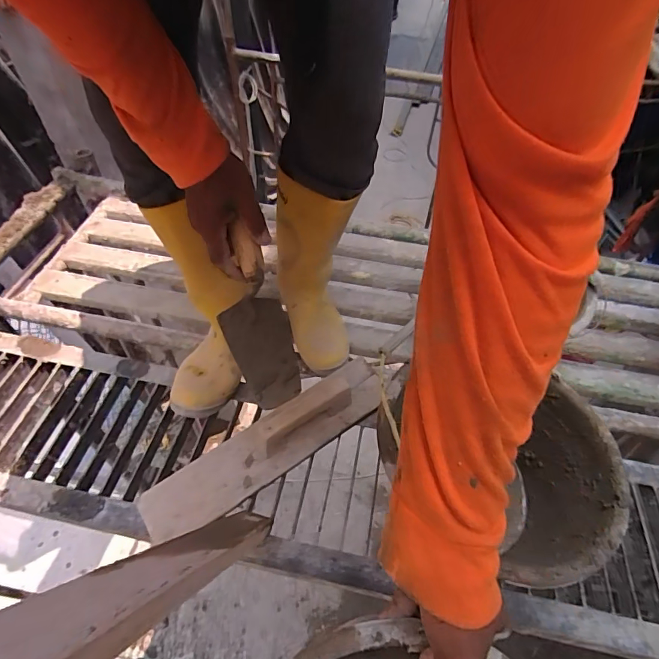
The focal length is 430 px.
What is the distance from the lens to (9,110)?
1394mm

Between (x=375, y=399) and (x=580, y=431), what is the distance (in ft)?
1.01

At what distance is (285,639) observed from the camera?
211.5 centimetres

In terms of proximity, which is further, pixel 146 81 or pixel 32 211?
pixel 32 211

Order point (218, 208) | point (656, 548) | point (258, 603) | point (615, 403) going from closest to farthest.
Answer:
point (218, 208)
point (656, 548)
point (615, 403)
point (258, 603)

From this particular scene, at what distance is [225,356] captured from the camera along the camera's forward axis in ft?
2.32

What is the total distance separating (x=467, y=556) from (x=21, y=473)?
66.7cm

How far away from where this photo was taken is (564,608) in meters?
0.56

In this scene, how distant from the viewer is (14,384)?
73.9cm

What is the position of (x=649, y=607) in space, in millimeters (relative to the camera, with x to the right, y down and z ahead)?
(436, 380, 581)

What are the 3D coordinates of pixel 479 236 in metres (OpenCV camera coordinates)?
(0.083, -0.052, 0.237)

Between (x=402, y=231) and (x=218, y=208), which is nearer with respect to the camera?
(x=218, y=208)

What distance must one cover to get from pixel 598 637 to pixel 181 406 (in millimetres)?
636

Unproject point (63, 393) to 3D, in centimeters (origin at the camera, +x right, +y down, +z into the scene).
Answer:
(-46.1, 11.1, 73.6)

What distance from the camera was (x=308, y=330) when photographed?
30.85 inches

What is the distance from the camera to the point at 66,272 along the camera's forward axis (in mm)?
923

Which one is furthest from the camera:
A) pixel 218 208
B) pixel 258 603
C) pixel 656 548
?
pixel 258 603

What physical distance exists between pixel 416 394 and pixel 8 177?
5.619ft

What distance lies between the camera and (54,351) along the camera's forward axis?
761mm

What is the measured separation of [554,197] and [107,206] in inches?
43.74

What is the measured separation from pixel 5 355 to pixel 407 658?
2.634ft

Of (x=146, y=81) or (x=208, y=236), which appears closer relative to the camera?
(x=146, y=81)

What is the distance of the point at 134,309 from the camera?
2.952 feet
